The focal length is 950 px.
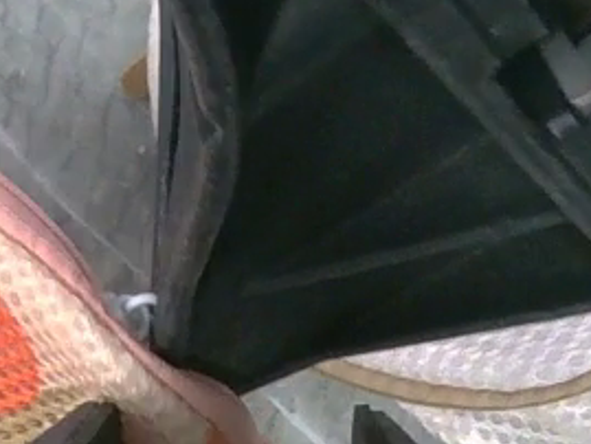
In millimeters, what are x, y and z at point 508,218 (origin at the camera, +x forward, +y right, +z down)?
(121, 27, 0)

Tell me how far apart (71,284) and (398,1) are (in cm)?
8.4

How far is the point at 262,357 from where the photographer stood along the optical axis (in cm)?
14.6

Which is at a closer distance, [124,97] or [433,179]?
[433,179]

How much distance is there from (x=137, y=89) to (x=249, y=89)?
0.18m

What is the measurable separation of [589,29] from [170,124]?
0.06 meters

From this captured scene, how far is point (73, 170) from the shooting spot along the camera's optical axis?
0.26 m

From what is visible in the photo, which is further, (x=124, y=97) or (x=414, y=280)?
(x=124, y=97)

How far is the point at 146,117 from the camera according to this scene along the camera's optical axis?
0.864 feet

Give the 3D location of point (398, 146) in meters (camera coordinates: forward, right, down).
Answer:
(0.115, 0.012, -0.009)

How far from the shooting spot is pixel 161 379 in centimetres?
14.4

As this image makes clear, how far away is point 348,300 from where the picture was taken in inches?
5.41

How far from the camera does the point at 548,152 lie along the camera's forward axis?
0.10 metres

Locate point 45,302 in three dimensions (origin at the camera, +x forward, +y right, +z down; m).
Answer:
(0.145, -0.039, 0.012)

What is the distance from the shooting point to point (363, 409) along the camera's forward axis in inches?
5.79

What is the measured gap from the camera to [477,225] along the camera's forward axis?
0.12 m

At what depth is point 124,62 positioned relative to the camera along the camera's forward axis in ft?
0.87

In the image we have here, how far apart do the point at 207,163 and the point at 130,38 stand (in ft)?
0.57

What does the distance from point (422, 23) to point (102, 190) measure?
0.19 meters

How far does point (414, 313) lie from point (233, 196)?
0.04 metres

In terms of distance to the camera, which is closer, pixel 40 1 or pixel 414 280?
pixel 414 280
